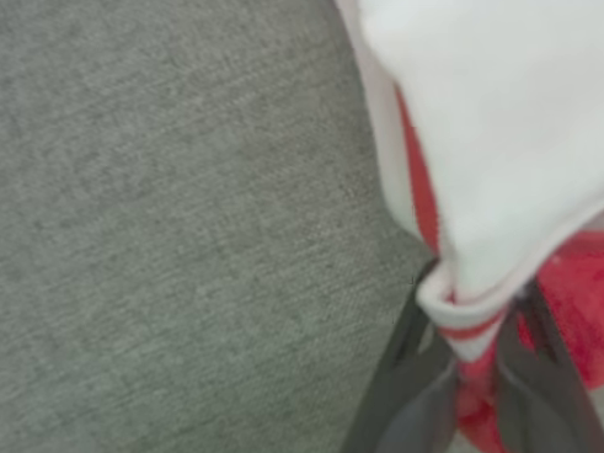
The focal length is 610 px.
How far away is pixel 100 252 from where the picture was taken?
12.5cm

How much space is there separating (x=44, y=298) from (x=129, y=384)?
2.3 cm

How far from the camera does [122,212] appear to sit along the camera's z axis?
0.406 ft

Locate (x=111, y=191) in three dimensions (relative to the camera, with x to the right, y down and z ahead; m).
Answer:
(-0.035, -0.007, 0.124)

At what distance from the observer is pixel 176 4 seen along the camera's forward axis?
0.12m

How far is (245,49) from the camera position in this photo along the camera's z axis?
0.12m

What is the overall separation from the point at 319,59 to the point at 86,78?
0.141 feet

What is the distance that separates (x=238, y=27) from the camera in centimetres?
11.9

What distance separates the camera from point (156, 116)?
12.2 centimetres

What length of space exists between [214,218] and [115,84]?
31 mm

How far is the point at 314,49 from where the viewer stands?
0.384 ft

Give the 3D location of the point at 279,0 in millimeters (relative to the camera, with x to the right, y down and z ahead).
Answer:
(-4, -43, 118)

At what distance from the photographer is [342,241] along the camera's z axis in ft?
0.39

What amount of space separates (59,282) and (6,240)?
0.01 m

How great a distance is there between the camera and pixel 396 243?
0.383 feet

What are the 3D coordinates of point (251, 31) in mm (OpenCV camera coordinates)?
(-9, -37, 119)

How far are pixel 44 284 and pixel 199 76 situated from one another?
1.93 inches
